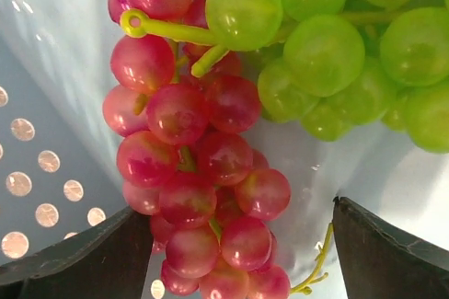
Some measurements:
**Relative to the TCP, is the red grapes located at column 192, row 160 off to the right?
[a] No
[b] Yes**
[a] No

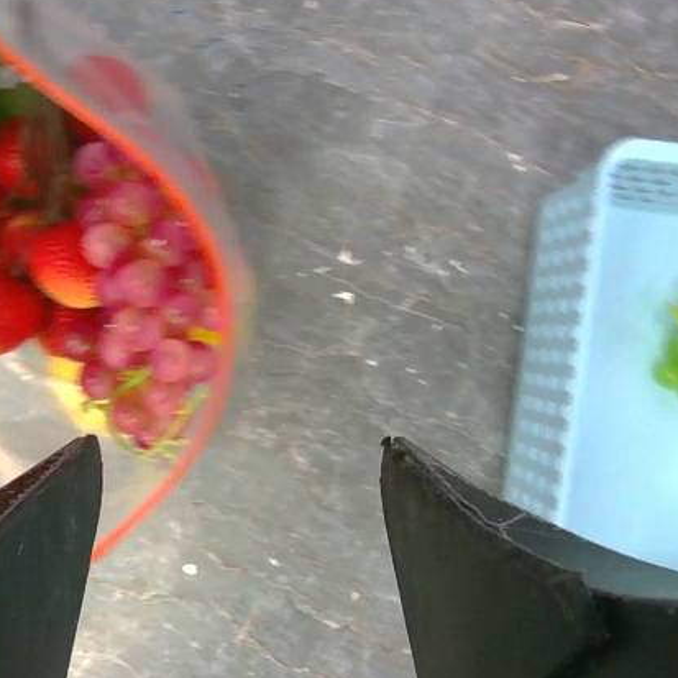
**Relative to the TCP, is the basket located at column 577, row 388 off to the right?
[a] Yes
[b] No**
[a] Yes

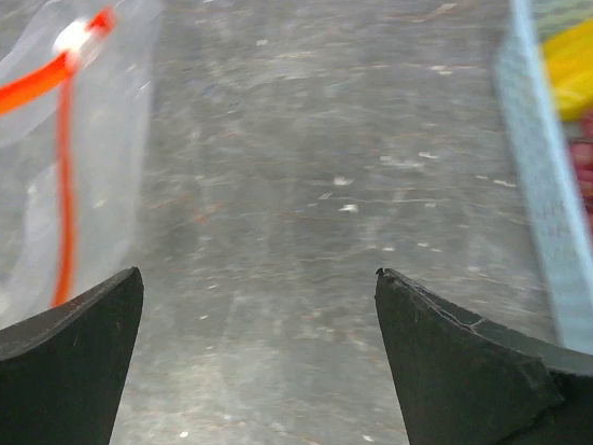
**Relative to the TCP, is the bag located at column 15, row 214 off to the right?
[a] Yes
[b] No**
[b] No

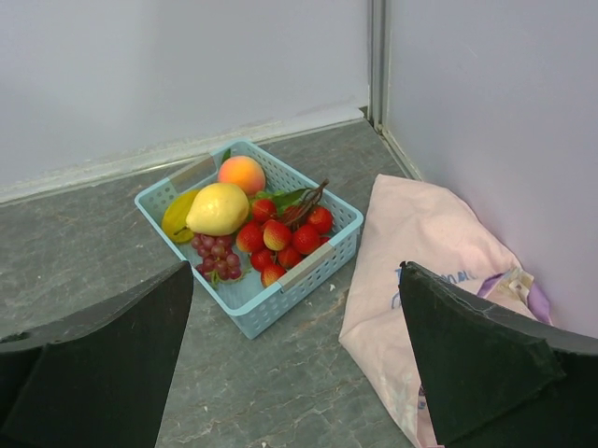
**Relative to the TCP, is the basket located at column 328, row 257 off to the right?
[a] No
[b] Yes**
[b] Yes

